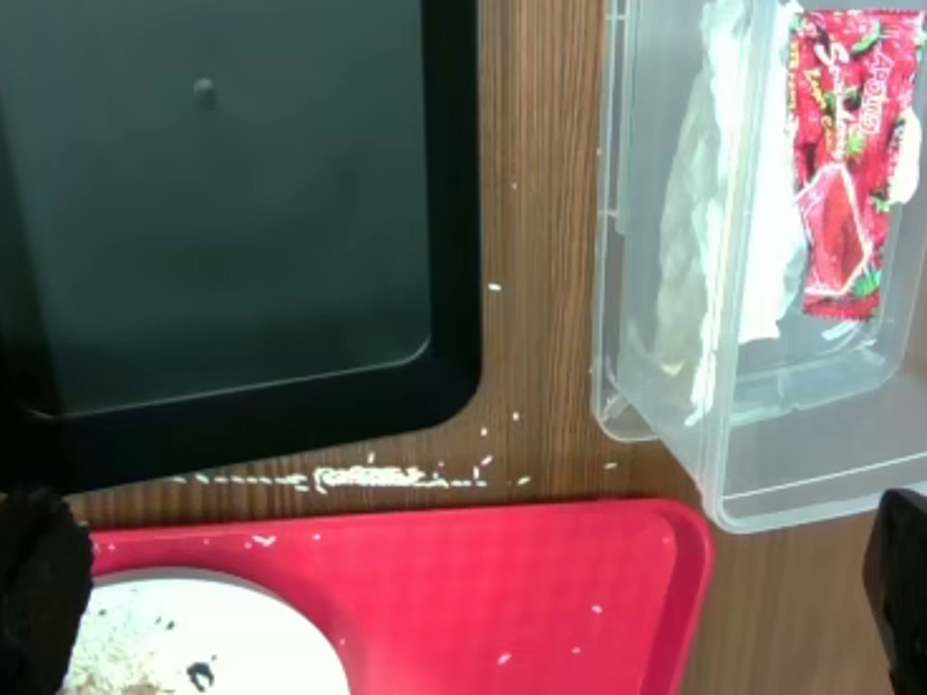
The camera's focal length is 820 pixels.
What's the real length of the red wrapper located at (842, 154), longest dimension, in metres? ~0.129 metres
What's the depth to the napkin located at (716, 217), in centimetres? ~29.4 centimetres
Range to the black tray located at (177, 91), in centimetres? ~29.4 centimetres
